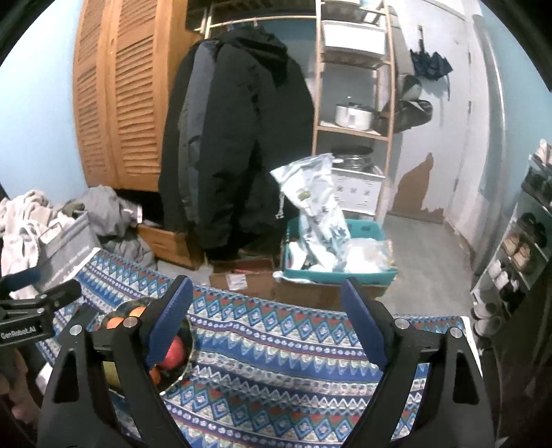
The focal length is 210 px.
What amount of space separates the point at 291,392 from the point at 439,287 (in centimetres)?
113.2

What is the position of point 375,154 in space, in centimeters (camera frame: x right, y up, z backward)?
(52.7, 33.0, -90.0)

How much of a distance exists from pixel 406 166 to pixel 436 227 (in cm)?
60.3

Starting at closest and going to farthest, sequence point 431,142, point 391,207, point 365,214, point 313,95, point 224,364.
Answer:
point 224,364
point 365,214
point 313,95
point 431,142
point 391,207

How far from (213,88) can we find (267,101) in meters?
0.17

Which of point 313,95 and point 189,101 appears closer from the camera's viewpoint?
point 189,101

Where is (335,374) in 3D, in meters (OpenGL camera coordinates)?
(0.131, -0.288, -0.315)

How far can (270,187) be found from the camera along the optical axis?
0.65 m

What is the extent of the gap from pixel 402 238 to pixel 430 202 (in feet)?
1.72

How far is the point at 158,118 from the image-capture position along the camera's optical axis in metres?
0.65

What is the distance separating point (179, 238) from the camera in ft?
3.02

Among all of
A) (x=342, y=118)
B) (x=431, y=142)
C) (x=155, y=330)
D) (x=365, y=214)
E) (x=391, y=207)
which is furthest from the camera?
(x=391, y=207)

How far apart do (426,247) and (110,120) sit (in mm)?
2019

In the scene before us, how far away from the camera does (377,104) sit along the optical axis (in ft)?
2.63

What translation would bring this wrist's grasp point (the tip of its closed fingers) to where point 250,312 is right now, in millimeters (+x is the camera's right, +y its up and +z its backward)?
(-35, -151, -288)

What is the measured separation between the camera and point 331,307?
64.1cm

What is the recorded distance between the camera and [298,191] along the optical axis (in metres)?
0.58

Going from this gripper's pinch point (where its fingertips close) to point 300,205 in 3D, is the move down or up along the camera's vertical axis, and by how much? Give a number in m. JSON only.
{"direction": "up", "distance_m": 0.084}

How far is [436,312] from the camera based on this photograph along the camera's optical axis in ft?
2.47

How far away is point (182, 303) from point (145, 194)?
1141 mm

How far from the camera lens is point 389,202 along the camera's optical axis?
154.1 centimetres

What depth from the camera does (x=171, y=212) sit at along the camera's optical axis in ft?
2.39

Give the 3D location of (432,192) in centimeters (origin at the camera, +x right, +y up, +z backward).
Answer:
(138.4, 25.5, -137.1)

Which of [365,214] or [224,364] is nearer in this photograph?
[224,364]

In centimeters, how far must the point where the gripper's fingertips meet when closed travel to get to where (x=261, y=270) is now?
77.4

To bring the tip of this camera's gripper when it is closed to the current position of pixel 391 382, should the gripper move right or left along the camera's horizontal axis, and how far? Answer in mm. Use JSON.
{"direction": "right", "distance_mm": 37}

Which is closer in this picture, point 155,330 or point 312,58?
point 155,330
